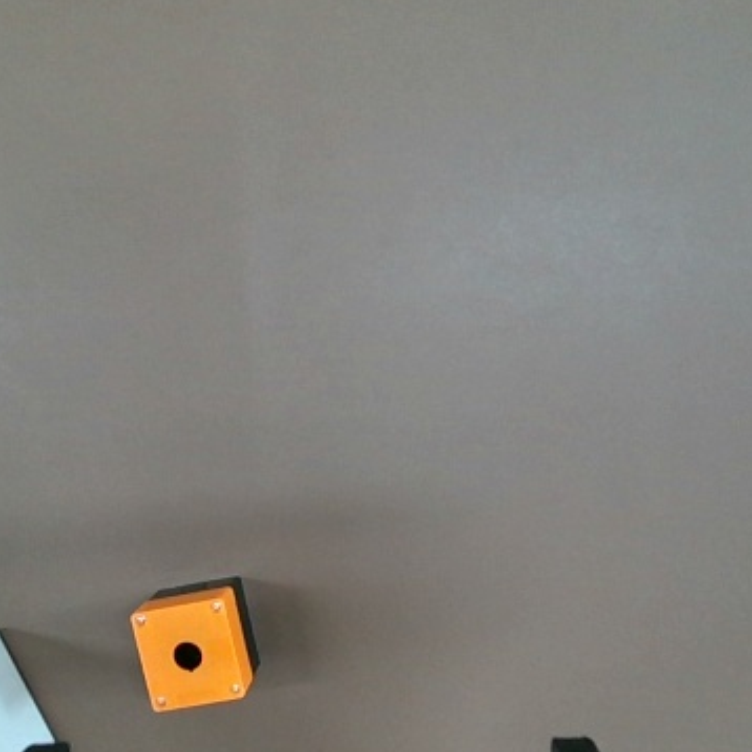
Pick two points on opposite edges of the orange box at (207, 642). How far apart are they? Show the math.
True size: about 8.5 cm
Edges: (139, 658), (251, 633)
Size in pixels = sqrt((251 - 139)^2 + (658 - 633)^2) = 115 px
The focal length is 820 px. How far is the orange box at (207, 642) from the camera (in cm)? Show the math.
Depth = focal length * true size / size in pixels = 820 * 8.5 / 115 = 60.6 cm
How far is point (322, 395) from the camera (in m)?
0.631
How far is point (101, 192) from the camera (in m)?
0.621
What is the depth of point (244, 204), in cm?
61.5
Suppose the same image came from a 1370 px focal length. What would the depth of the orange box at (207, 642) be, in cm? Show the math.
Depth = focal length * true size / size in pixels = 1370 * 8.5 / 115 = 101.3 cm
